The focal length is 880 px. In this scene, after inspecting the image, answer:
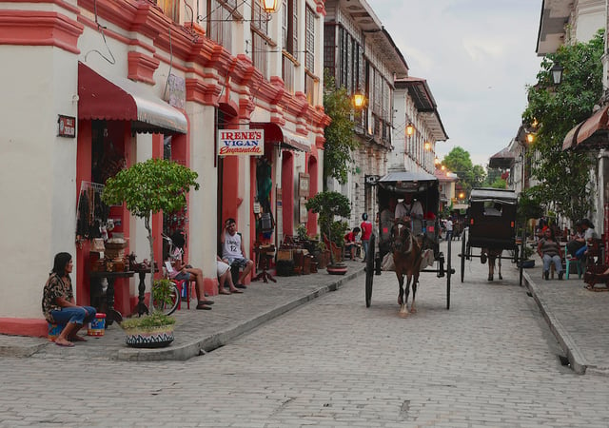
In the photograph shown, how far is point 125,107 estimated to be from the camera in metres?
11.1

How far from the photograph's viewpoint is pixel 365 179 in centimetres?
3562

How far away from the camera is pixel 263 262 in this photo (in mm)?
20141

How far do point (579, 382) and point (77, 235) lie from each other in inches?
249

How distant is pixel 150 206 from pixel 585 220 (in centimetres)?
1608

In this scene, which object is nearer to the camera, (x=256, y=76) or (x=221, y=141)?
(x=221, y=141)

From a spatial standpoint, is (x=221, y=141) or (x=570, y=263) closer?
(x=221, y=141)

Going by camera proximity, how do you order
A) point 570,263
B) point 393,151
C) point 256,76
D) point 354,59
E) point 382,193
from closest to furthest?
point 382,193
point 256,76
point 570,263
point 354,59
point 393,151

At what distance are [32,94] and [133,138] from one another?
2.77 meters

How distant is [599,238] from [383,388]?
663 inches

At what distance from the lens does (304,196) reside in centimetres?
2556

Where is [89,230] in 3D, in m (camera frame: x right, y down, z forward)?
(-2.83, 0.22, 11.61)

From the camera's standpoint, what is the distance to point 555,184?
2727 centimetres

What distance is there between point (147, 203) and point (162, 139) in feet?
14.8

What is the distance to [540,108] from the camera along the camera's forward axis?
25000 mm

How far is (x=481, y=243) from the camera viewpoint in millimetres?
21094

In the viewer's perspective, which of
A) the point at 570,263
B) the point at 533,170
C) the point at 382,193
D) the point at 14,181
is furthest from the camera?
the point at 533,170

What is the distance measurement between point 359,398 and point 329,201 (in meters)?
15.8

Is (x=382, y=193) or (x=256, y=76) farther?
(x=256, y=76)

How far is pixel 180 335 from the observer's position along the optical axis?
439 inches

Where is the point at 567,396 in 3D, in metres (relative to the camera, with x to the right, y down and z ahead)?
(2.39, 1.65, 7.99)

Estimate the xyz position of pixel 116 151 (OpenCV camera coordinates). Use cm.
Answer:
(-272, -90, 1272)

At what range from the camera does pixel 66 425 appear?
6586 millimetres
